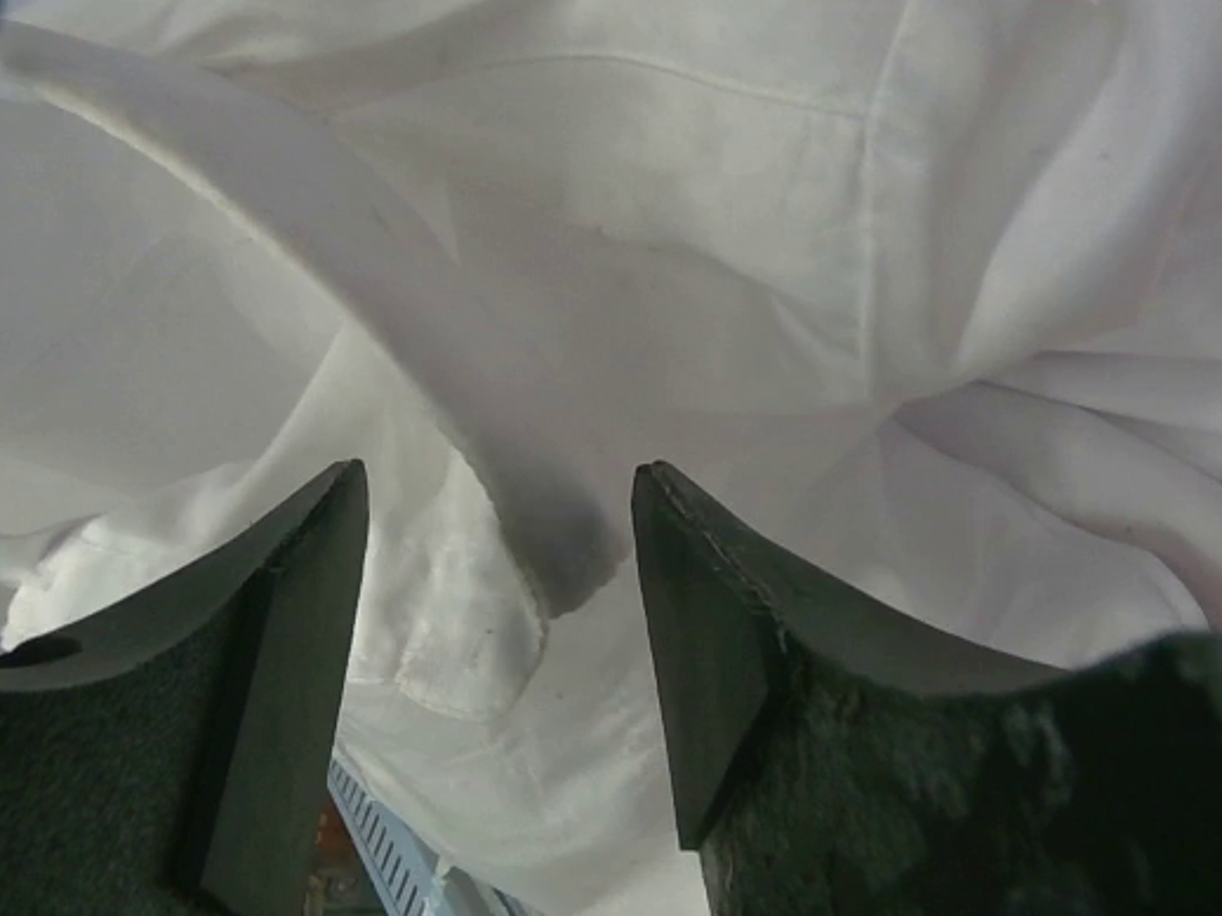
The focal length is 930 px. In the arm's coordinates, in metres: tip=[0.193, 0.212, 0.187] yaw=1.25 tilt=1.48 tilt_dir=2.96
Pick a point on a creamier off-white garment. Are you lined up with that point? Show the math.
Creamier off-white garment: at (945, 316)
Where the gripper would land, going straight down: (551, 489)
Offset right in the image ≈ 0.035 m
Offset up in the image ≈ 0.042 m
Image right, in the arm's axes = (cos(yaw), sin(yaw)) = (cos(1.25), sin(1.25)) = (0.315, 0.949)
Image up, in the arm's axes = (-sin(yaw), cos(yaw)) = (-0.949, 0.315)
Move = offset right × image right + offset up × image up = 0.035 × (0.315, 0.949) + 0.042 × (-0.949, 0.315) = (-0.029, 0.046) m
Goal = tip + move = (0.193, 0.212) + (-0.029, 0.046) = (0.164, 0.258) m
Length of the move = √((-0.029)² + 0.046²) = 0.054 m
Lined up (within 0.02 m)? 0.054 ≥ 0.02, so no
